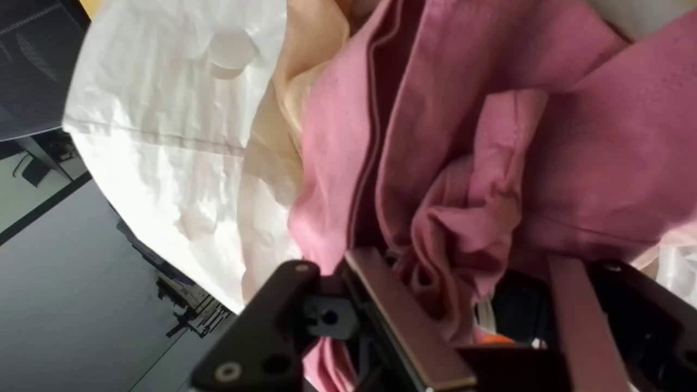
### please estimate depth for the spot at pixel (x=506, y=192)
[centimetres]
Approximately 11.4 centimetres

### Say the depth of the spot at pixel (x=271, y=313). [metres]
Approximately 0.102 metres

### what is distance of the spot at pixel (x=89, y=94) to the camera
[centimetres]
Approximately 17.4 centimetres

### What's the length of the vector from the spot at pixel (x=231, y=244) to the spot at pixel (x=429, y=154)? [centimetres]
Approximately 12.1 centimetres

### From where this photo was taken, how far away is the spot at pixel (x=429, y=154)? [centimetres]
Approximately 12.6 centimetres

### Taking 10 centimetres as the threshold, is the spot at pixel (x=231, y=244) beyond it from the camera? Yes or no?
Yes

